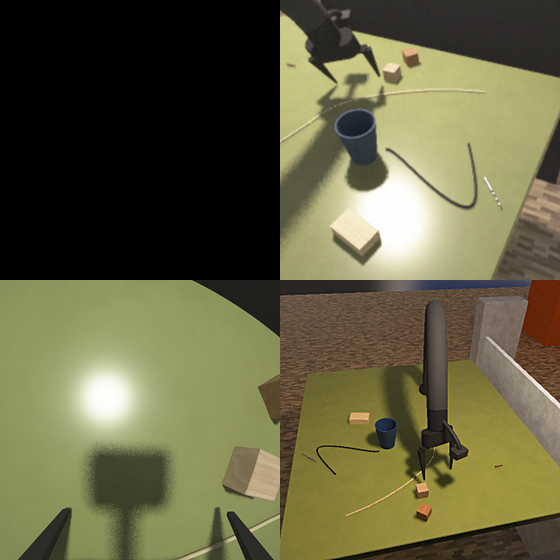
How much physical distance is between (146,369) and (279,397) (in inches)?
4.13

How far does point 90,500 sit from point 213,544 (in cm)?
10.4

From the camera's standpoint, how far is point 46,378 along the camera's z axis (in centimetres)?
12.2

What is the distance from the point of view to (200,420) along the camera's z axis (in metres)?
0.133

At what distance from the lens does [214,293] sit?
0.469 feet

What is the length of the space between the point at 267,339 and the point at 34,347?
0.668ft

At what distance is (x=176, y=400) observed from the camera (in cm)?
13.2

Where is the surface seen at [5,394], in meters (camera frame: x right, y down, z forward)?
(-0.098, -0.019, 0.117)

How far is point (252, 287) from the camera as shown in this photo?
253mm

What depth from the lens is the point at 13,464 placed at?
0.379 ft

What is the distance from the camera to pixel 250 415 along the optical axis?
0.456 ft

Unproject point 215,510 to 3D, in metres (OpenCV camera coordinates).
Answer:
(0.058, 0.070, 0.131)

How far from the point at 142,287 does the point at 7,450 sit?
0.163 m

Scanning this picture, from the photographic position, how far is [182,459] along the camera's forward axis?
13.0cm

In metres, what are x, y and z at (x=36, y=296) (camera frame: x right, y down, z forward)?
(-0.088, -0.102, 0.124)

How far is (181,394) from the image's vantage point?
133 mm
